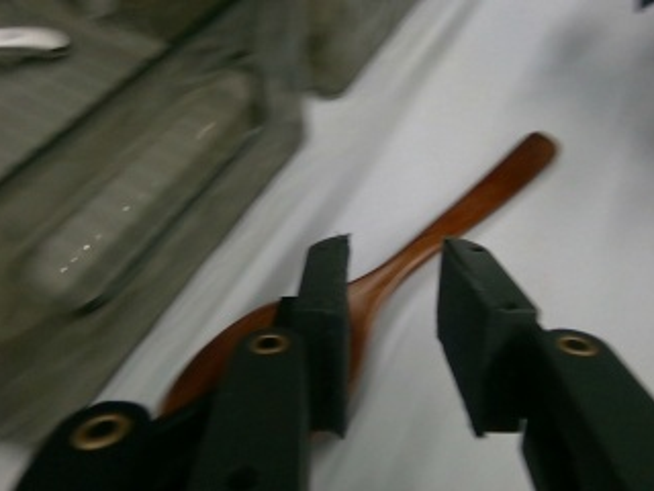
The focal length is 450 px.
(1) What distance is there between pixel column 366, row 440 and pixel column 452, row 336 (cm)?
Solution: 5.9
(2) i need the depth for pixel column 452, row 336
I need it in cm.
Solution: 8.7
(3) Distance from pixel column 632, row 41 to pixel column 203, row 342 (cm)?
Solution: 25.7
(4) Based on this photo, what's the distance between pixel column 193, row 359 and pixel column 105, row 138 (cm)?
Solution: 7.1
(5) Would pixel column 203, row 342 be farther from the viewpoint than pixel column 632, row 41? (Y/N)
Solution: N
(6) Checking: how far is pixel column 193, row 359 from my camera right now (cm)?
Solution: 13.8
